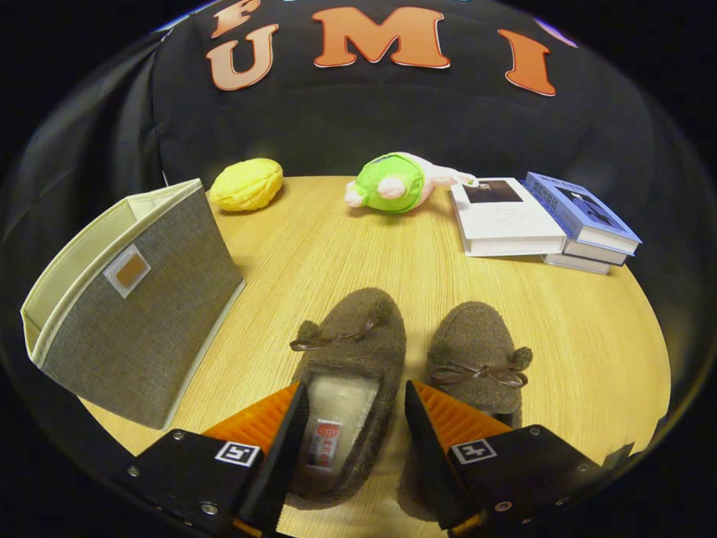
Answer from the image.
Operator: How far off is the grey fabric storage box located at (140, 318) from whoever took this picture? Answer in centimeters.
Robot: 15.6
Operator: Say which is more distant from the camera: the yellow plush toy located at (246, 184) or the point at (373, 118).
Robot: point at (373, 118)
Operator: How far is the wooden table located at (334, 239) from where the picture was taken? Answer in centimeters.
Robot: 41.4
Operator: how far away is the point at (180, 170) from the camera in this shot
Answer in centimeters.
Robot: 77.1
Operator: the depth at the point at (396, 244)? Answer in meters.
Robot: 0.388
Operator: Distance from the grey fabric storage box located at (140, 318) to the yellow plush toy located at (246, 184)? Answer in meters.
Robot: 0.393
